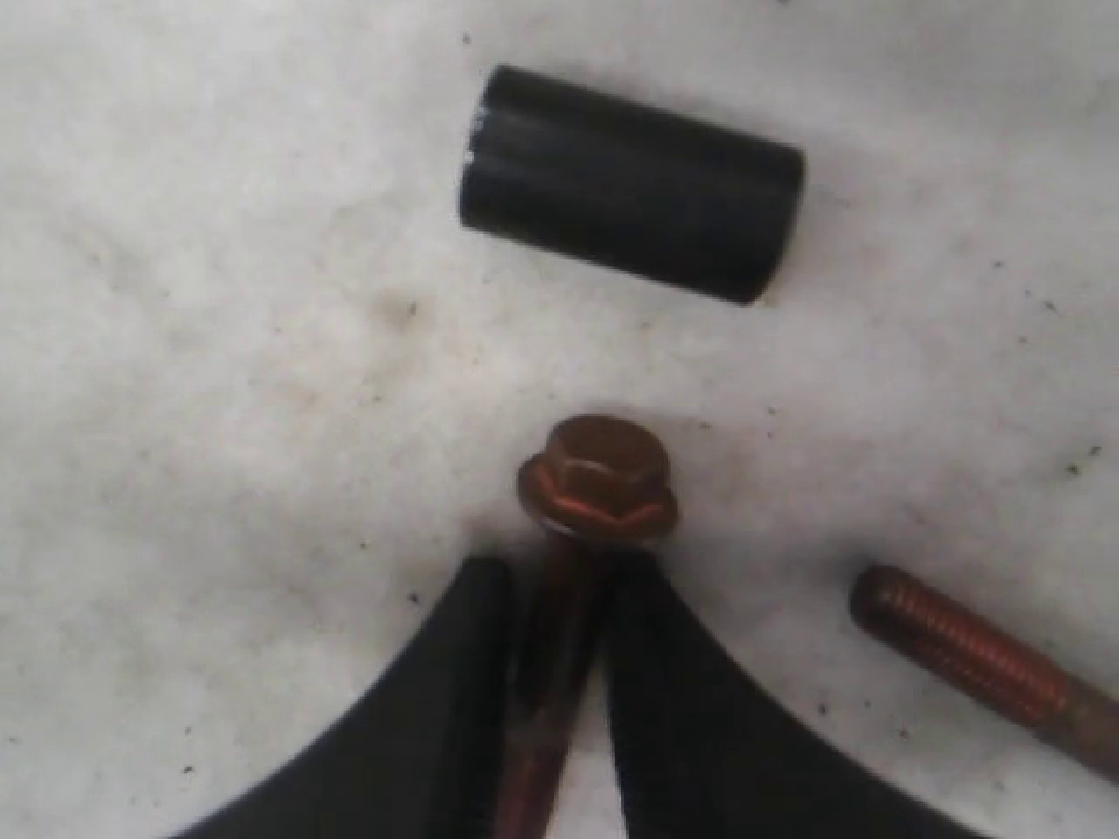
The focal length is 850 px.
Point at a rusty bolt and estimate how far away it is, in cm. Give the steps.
Position in the image: (595, 478)
Edge pixels: (518, 480), (670, 480)
Span in pixels = 670 - 518 = 152 px
Real span ≈ 1.9 cm
Depth = focal length × real span / span in pixels = 850 × 1.9 / 152 = 10.6 cm
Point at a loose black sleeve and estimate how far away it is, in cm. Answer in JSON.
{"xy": [630, 180], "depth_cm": 8.6}
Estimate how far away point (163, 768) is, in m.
0.136
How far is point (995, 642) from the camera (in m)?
0.110
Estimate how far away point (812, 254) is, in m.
0.102
